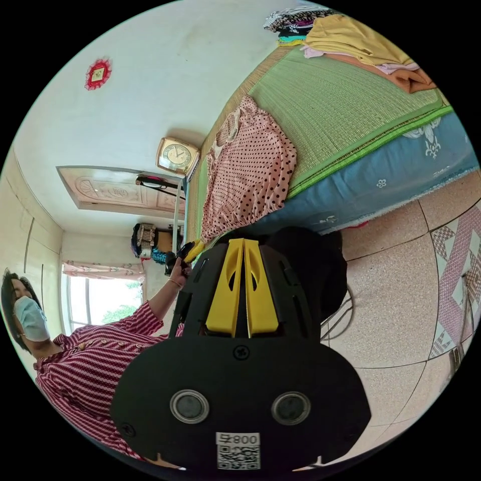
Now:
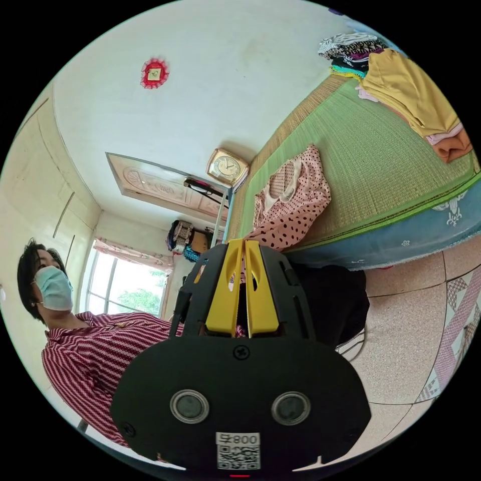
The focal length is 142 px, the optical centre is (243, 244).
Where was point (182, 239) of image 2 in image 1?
[146, 243]
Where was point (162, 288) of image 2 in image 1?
[140, 299]
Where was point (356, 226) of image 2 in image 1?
[315, 171]
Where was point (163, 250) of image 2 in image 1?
[131, 259]
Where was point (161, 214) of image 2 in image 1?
[120, 220]
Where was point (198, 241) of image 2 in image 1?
[163, 241]
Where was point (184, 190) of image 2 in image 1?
[138, 190]
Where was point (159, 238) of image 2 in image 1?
[124, 247]
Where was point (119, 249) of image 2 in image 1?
[88, 268]
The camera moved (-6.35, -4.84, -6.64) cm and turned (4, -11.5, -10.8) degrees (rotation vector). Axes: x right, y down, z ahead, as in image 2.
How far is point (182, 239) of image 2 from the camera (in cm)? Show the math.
Same point in image 1: (146, 243)
Lens distortion: too large to triangulate
Depth by eye: about 253.0 cm
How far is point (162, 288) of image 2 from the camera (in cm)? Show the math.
Same point in image 1: (140, 299)
Lens distortion: too large to triangulate
Depth by eye: about 308.9 cm
